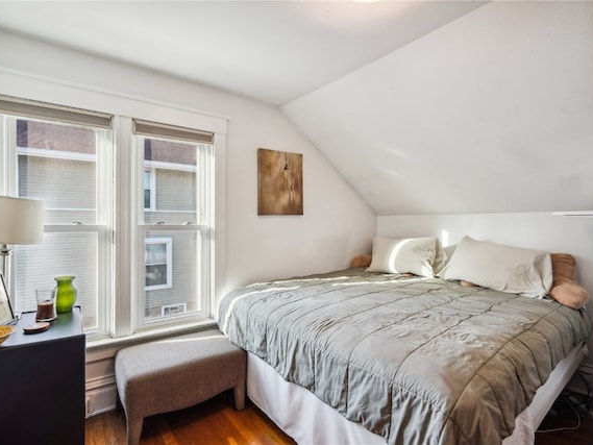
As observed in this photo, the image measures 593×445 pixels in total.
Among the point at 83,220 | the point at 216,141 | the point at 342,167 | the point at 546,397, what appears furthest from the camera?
the point at 342,167

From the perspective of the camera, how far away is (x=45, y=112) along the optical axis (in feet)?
6.11

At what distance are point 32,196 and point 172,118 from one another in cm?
104

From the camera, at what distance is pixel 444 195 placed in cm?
294

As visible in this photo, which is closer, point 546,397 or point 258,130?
point 546,397

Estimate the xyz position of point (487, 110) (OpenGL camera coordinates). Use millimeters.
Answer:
(1249, 731, -2077)

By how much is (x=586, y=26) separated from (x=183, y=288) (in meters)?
2.88

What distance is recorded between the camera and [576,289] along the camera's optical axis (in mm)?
2060

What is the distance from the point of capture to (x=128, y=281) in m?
2.14

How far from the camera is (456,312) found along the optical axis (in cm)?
179

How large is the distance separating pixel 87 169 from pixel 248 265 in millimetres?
1413

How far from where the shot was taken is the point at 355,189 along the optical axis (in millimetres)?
3562

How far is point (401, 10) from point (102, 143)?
6.66 feet

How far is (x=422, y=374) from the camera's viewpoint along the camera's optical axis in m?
1.11

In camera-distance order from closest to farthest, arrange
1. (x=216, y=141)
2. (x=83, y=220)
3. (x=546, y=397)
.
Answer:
(x=546, y=397), (x=83, y=220), (x=216, y=141)

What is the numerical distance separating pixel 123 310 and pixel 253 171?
4.93 ft

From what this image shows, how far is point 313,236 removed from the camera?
10.5 ft

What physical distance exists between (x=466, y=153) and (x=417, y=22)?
44.0 inches

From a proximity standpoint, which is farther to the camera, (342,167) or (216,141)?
(342,167)

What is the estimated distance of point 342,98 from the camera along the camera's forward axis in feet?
8.32

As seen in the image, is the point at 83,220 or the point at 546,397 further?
the point at 83,220

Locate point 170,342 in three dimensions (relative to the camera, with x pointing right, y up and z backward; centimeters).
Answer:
(-86, -82, -210)

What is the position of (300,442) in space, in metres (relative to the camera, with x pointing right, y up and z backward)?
(0.02, -1.14, -1.62)
